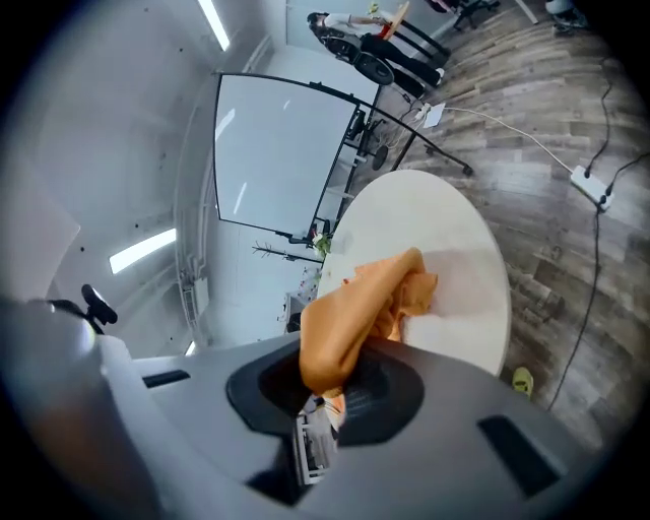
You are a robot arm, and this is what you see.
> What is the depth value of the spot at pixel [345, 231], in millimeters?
757mm
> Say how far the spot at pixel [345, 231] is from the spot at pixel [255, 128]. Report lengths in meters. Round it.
0.90m
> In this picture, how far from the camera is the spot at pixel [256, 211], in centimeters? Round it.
125cm
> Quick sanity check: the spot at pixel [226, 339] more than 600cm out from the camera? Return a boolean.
False
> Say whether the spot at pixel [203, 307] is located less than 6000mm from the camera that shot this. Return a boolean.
True
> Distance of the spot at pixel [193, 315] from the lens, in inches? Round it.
108in
